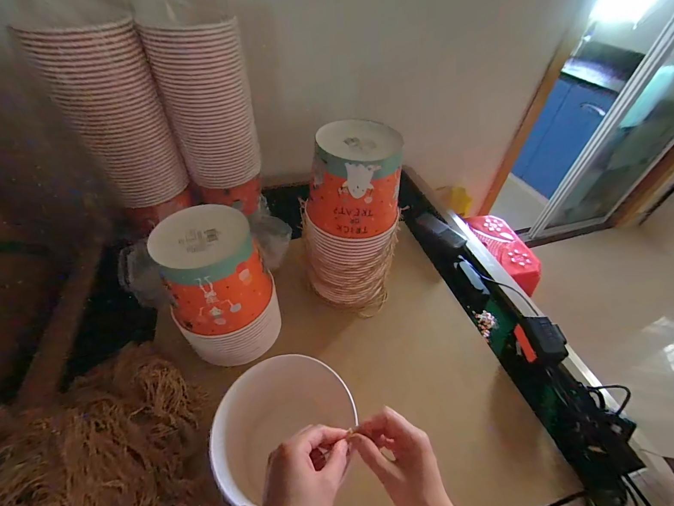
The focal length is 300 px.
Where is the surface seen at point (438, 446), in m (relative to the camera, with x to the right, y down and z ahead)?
(0.171, 0.327, 0.502)

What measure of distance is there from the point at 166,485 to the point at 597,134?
7.624 feet

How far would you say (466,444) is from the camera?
1.615ft

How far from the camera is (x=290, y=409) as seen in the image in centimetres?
43.1

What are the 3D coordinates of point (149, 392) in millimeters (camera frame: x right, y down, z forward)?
(-273, 204, 434)

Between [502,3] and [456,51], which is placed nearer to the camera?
[502,3]

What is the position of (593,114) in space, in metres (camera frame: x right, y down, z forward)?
(1.560, -0.841, 1.808)

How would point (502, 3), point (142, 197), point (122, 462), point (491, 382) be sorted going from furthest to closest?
point (502, 3) → point (142, 197) → point (491, 382) → point (122, 462)

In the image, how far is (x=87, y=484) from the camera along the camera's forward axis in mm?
332

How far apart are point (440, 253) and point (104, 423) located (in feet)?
2.212

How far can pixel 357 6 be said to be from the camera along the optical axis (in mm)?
1193

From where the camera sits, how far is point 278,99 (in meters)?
1.283

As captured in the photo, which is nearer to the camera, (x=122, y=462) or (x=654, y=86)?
(x=122, y=462)

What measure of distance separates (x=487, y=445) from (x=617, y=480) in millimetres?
159

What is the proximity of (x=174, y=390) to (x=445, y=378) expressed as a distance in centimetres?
46.1

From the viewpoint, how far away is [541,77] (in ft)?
3.367

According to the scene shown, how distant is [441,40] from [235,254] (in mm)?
1200

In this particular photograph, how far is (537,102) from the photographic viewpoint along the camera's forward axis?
1110 mm

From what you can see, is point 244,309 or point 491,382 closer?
point 244,309

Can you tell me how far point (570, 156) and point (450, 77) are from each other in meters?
1.558

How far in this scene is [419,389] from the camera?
1.824 ft

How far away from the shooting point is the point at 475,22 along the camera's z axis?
1016mm

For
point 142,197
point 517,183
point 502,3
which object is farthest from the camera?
point 517,183
